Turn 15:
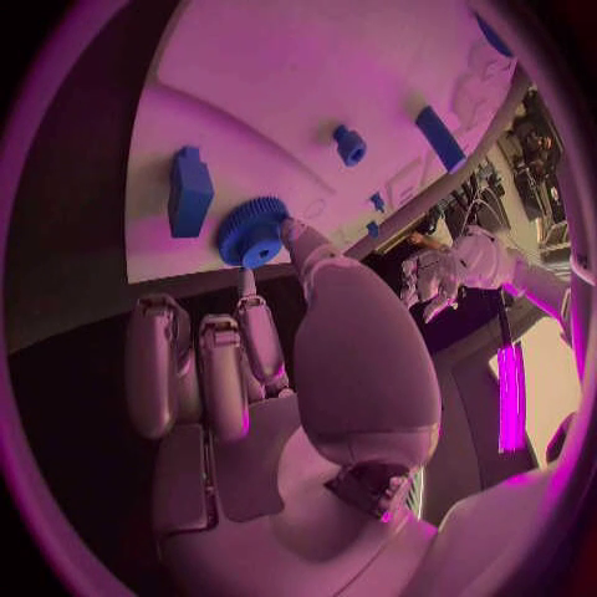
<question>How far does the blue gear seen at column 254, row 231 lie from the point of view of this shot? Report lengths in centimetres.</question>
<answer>11.4</answer>
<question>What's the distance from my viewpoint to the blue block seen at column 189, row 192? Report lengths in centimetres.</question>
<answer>4.7</answer>
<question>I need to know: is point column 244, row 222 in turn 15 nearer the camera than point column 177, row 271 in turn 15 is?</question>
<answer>yes</answer>
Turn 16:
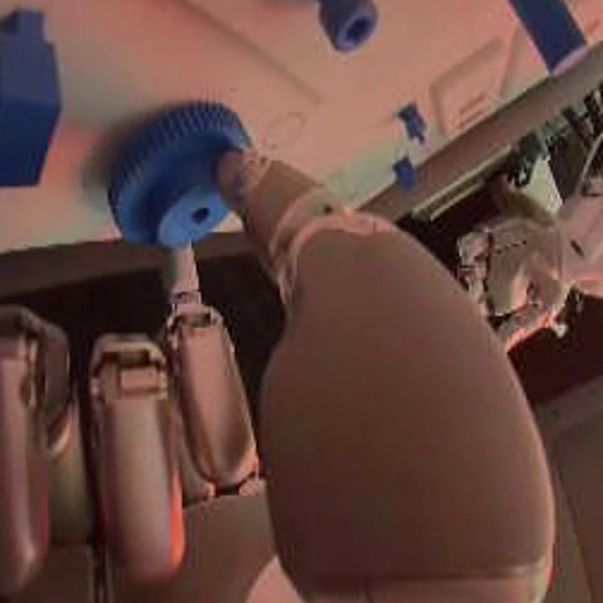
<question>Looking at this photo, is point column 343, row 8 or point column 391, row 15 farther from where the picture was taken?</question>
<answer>point column 391, row 15</answer>
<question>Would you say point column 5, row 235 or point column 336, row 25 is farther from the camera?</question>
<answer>point column 5, row 235</answer>
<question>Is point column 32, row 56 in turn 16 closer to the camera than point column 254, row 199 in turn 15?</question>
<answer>yes</answer>
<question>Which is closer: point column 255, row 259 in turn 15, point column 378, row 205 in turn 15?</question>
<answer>point column 255, row 259 in turn 15</answer>
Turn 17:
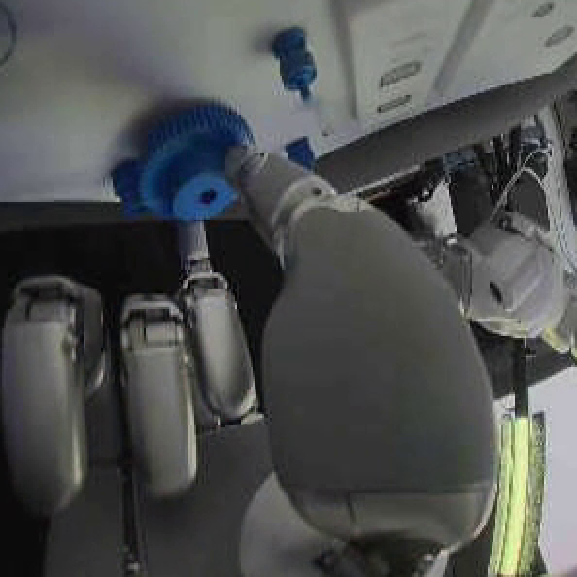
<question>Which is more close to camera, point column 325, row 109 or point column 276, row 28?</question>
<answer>point column 276, row 28</answer>
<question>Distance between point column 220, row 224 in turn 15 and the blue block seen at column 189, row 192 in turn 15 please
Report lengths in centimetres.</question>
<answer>6.8</answer>
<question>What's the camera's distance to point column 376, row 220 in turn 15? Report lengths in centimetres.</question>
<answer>28.4</answer>
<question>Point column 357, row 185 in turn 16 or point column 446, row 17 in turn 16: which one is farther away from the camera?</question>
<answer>point column 357, row 185 in turn 16</answer>
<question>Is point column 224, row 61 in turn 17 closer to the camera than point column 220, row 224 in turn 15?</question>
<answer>yes</answer>
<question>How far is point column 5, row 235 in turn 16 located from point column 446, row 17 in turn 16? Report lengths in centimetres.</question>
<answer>21.3</answer>
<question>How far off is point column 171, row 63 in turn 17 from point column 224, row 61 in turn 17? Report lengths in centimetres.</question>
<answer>2.0</answer>
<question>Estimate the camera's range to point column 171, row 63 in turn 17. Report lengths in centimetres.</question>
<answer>7.4</answer>
